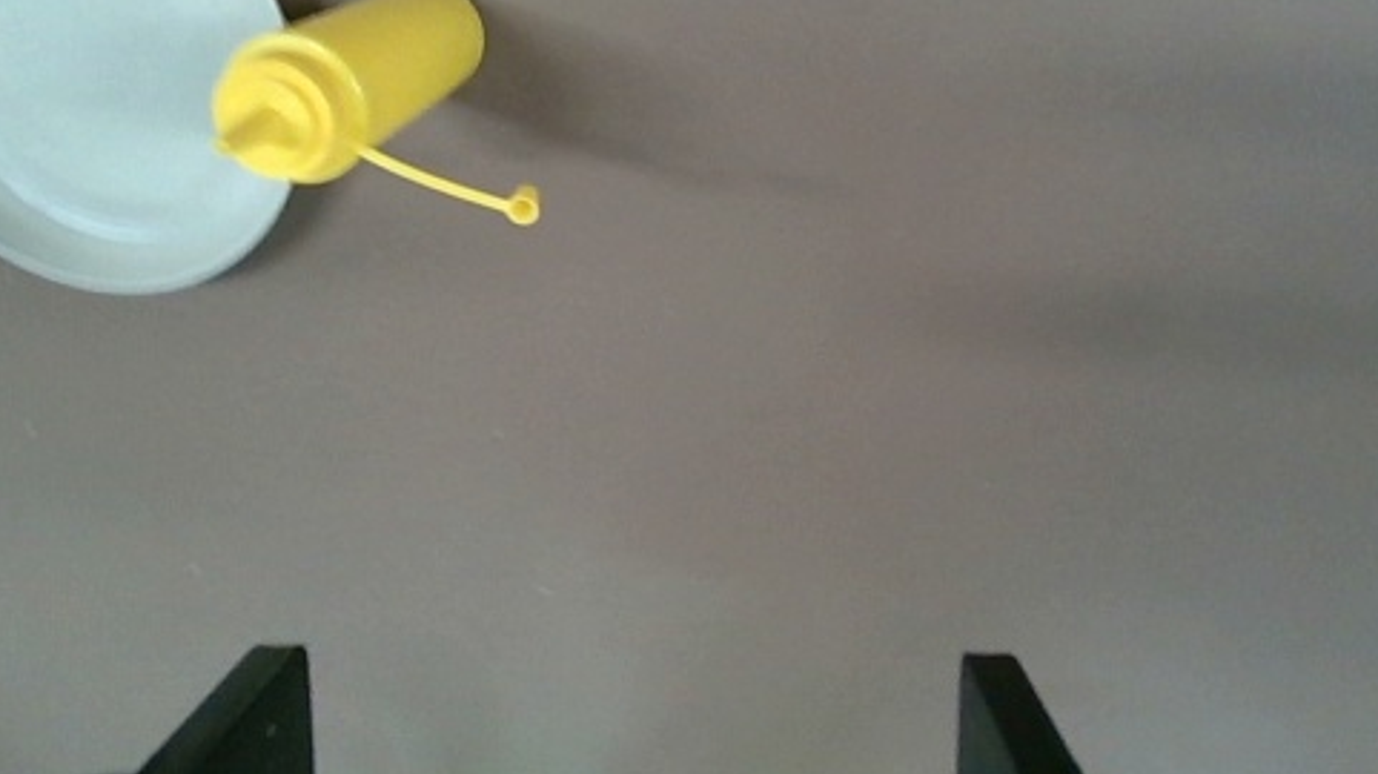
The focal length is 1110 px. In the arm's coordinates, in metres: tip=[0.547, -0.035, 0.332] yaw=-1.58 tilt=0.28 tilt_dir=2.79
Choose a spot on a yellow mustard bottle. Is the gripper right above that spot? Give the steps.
Yellow mustard bottle: at (368, 78)
Where the gripper would land: (755, 130)
Gap right in the image ≈ -0.112 m
Gap up in the image ≈ 0.048 m
Image right, in the arm's axes = (cos(yaw), sin(yaw)) = (cos(-1.58), sin(-1.58)) = (-0.009, -1.000)
Image up, in the arm's axes = (-sin(yaw), cos(yaw)) = (1.000, -0.009)
Move = gap right × image right + gap up × image up = -0.112 × (-0.009, -1.000) + 0.048 × (1.000, -0.009) = (0.049, 0.112) m
New position = tip + move = (0.547, -0.035) + (0.049, 0.112) = (0.596, 0.077) m
Length of the move = √(0.049² + 0.112²) = 0.122 m
Lined up (within 0.02 m)? 0.122 ≥ 0.02, so no
